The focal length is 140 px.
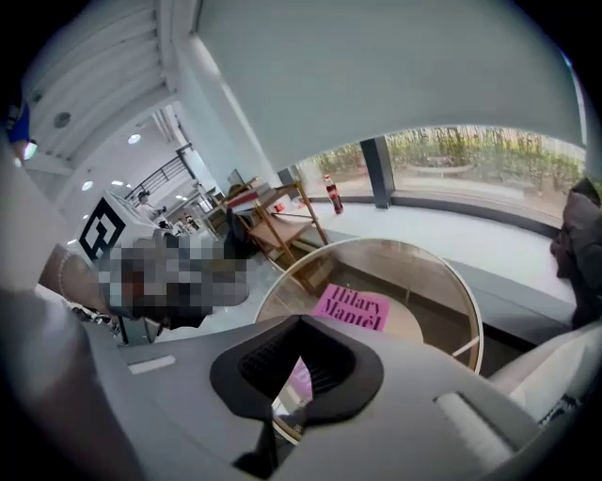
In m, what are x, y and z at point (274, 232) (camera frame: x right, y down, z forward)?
(-0.126, -0.052, 0.647)

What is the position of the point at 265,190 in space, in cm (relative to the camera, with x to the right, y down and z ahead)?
(-20.4, -30.6, 77.0)

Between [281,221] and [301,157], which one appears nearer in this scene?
[301,157]

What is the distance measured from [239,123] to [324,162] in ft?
2.75

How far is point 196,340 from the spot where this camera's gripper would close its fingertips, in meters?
0.07

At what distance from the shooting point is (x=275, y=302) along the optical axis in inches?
19.43

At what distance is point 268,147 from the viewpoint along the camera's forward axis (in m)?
1.00

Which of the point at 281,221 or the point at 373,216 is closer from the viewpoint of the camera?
the point at 373,216

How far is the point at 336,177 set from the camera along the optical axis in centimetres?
101.5

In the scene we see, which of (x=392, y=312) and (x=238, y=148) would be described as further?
(x=238, y=148)

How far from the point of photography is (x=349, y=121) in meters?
0.48

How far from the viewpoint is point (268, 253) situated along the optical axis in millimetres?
1495

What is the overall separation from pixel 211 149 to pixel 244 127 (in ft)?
3.09

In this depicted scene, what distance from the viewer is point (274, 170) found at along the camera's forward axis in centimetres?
119.3

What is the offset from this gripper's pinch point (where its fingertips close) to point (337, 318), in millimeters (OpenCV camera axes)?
(86, 115, 186)

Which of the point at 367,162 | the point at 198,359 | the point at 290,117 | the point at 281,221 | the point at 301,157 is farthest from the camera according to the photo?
the point at 281,221

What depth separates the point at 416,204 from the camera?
57.3 centimetres

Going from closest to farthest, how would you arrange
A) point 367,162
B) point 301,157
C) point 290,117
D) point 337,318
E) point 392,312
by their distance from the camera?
1. point 337,318
2. point 392,312
3. point 367,162
4. point 290,117
5. point 301,157

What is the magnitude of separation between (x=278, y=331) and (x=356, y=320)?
0.25 m

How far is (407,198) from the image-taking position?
1.945 ft

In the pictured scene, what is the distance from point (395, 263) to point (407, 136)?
577 millimetres

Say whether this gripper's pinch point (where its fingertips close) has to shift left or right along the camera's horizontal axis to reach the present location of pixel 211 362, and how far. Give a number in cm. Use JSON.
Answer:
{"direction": "left", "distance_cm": 3.0}

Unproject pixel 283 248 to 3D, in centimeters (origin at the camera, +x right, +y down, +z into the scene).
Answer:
(-8.8, 2.3, 69.4)

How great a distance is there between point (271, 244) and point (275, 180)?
79.1cm

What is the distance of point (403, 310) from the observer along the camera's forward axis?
1.416 ft

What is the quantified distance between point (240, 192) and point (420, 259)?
128.5 cm

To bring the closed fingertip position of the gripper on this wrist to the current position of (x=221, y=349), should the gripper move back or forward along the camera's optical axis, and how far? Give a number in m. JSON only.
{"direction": "back", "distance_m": 0.055}
